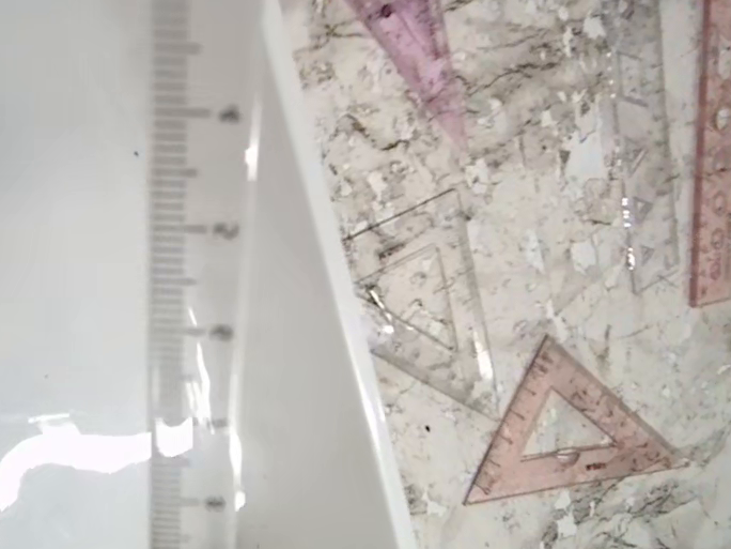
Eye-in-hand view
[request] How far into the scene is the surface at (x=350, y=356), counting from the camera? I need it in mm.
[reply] Estimated at 170 millimetres.
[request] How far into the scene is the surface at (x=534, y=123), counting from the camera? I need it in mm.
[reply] Estimated at 294 millimetres.
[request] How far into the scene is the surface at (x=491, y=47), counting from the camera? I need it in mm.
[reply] Estimated at 274 millimetres.
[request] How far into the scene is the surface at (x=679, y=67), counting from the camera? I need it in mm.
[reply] Estimated at 341 millimetres.
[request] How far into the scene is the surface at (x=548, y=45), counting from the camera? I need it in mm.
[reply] Estimated at 292 millimetres.
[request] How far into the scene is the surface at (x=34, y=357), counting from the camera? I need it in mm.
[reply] Estimated at 179 millimetres.
